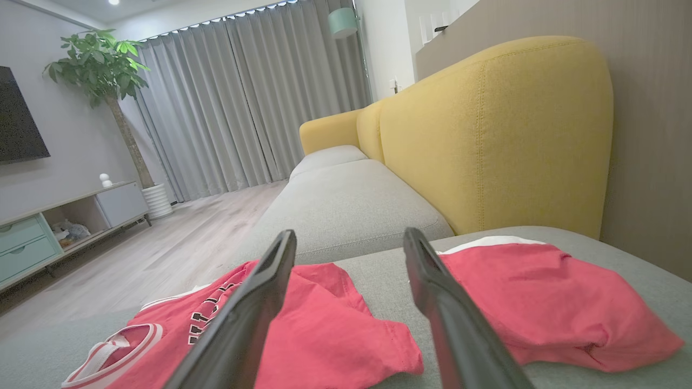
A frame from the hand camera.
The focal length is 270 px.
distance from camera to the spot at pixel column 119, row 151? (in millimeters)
about 2845 mm
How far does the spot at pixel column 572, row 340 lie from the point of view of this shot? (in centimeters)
about 19.0 cm
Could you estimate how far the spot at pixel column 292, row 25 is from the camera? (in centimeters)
about 314.2 cm
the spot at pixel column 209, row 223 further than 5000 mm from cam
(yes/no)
no
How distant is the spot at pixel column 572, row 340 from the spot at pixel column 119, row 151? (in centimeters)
about 384.4 cm
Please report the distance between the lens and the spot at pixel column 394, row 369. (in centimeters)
about 19.6 cm
